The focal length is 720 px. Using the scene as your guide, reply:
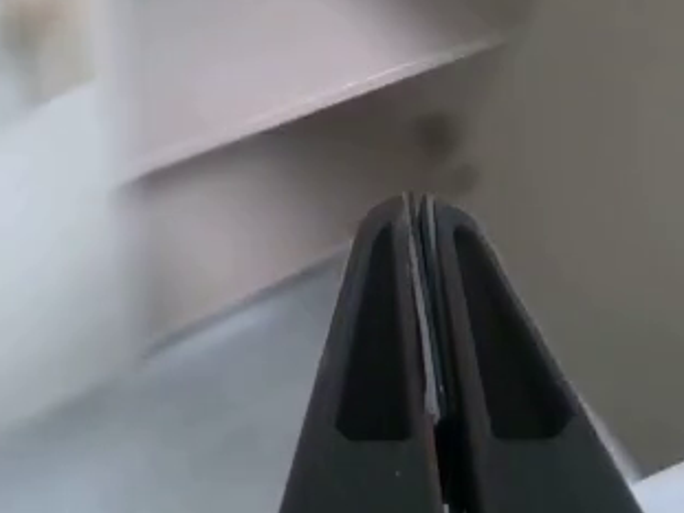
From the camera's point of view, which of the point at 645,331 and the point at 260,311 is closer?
the point at 645,331

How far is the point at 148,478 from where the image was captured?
790 millimetres

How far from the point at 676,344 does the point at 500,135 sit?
0.839 feet

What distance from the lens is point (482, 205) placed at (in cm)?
76.3

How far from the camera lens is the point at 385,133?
848mm

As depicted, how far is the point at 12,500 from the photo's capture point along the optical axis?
2.440 ft

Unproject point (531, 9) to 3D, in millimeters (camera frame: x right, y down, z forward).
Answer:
(160, -209, 600)

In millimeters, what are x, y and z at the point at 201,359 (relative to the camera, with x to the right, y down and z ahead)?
(-171, 125, 876)

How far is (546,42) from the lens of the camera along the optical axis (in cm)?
60.2

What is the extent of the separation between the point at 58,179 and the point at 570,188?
0.439 m

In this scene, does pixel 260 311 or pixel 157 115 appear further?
pixel 260 311

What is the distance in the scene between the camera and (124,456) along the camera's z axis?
795 millimetres

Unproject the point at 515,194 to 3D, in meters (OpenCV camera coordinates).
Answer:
(0.176, -0.063, 0.722)

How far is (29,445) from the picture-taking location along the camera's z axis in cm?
77.5

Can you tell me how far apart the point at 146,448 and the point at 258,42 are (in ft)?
1.565

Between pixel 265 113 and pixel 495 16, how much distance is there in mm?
243

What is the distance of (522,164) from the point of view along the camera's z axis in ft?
2.280

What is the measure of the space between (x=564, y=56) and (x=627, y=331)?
0.270 m

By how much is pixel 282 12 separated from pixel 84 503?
0.540 m

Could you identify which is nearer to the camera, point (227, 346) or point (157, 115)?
point (157, 115)

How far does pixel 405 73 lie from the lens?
0.589 meters
